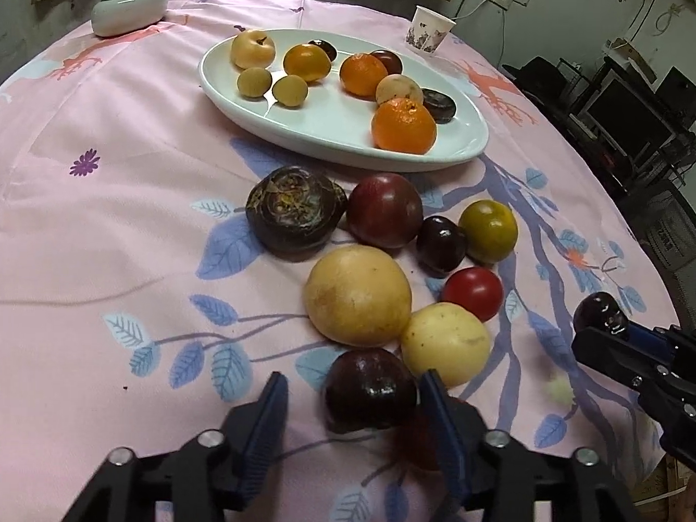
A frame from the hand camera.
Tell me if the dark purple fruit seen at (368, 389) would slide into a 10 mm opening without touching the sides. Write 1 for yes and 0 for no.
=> 0
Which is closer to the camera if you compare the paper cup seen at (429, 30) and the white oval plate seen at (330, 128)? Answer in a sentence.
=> The white oval plate is closer.
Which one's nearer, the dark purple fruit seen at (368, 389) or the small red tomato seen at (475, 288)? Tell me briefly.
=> The dark purple fruit, I think.
